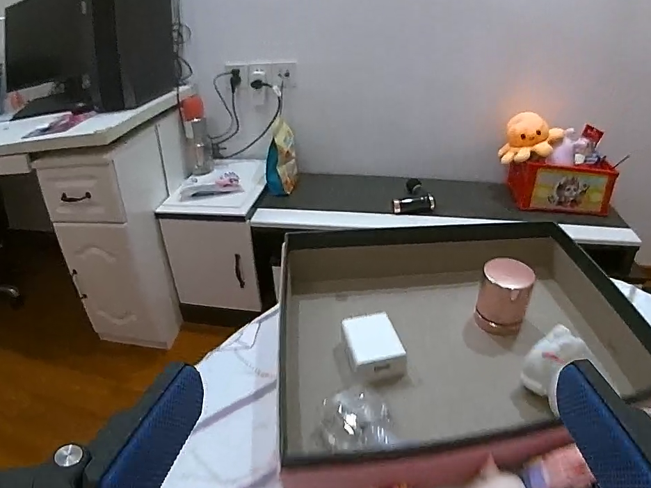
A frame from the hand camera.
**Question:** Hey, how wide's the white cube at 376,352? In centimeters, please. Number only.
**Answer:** 4.1

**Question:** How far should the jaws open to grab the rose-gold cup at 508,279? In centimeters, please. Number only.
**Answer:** 4.4

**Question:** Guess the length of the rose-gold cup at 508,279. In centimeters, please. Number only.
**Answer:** 6.7

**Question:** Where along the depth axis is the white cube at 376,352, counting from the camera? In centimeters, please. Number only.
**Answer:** 30.8

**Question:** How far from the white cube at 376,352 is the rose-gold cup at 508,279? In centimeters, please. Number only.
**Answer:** 12.5

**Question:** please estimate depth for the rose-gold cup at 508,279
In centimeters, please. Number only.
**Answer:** 34.3

